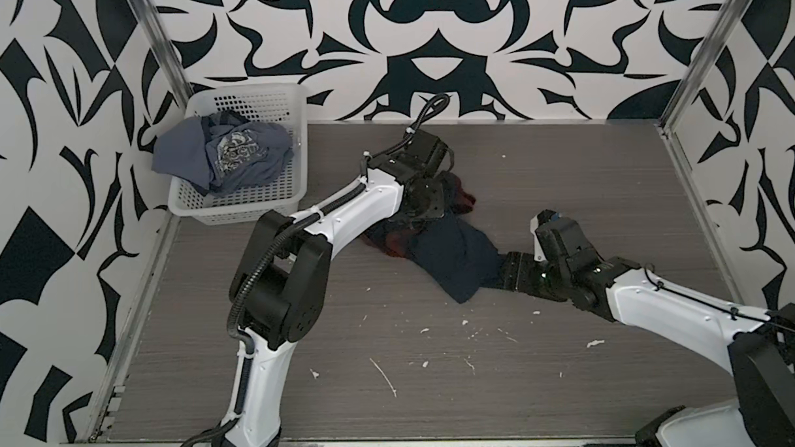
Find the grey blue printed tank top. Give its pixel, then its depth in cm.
(227, 153), 107.1 cm
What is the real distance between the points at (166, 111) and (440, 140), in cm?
71.2
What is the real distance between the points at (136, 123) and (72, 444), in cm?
58.4
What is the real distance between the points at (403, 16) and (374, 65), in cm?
14.7
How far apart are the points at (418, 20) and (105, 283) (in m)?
0.803
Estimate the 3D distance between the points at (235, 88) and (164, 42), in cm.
18.0
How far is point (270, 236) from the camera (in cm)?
56.2
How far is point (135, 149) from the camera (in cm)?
101.2
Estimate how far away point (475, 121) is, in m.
1.281
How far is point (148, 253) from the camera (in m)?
1.055
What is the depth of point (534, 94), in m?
1.219
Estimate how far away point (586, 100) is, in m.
1.240
